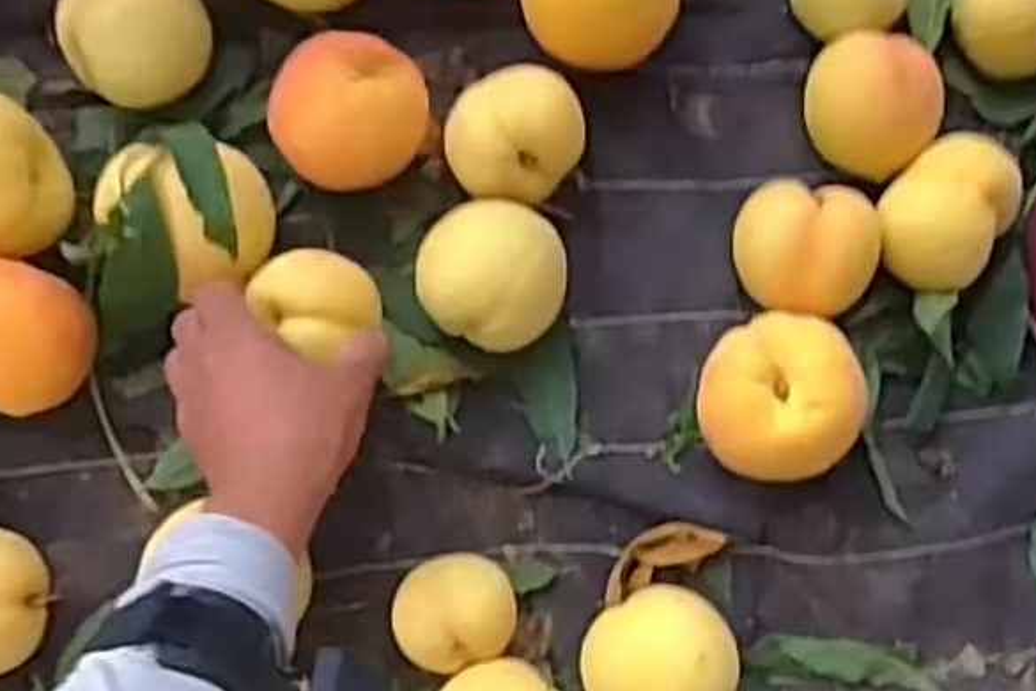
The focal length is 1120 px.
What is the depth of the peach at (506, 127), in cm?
56.8
